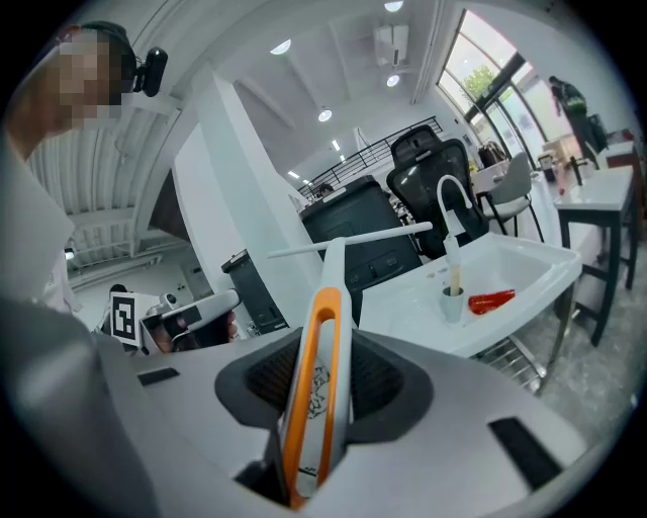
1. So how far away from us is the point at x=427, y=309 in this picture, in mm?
458 mm
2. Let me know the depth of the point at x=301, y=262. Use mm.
605 mm
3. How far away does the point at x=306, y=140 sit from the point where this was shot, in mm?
4746 mm
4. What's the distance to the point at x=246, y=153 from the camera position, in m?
0.554 m
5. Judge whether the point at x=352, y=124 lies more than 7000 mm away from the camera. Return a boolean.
false
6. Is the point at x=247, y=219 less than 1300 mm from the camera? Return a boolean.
true
